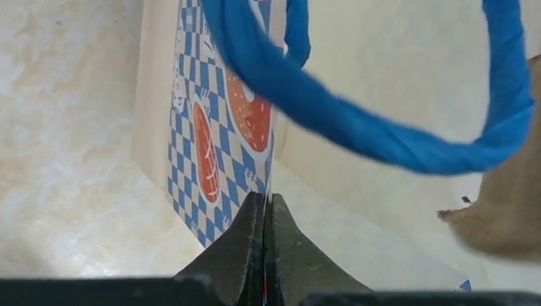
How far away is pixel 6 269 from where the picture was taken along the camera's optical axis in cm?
41.9

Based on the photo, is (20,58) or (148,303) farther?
(20,58)

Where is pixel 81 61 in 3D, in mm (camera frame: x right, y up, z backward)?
(-178, 87, -402)

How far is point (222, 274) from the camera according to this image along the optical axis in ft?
0.261

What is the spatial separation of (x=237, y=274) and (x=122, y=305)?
1.93 inches

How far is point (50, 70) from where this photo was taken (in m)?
0.399

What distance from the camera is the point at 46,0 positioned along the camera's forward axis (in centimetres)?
38.9

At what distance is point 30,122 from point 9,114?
2.0 centimetres

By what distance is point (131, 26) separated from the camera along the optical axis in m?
0.405

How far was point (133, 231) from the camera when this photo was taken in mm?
435

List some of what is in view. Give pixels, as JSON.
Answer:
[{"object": "blue handle", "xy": [354, 119]}]

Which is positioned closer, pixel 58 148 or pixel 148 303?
pixel 148 303

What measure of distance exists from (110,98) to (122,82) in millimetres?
19

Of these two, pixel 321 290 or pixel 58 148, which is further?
pixel 58 148

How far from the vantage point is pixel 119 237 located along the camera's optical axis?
433mm

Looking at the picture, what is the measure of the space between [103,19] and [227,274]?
383mm

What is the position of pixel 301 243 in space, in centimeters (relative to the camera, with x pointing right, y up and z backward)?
(0.7, -2.1, -9.8)

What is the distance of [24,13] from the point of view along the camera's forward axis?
0.387 metres
